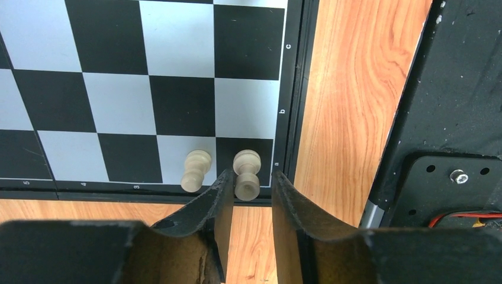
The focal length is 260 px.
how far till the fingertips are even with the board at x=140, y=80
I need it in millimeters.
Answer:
Approx. 34 mm.
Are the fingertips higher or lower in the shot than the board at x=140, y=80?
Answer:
Lower.
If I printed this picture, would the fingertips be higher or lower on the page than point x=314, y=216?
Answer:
Higher.
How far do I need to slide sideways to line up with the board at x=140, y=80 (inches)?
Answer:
Left 2.4 in.
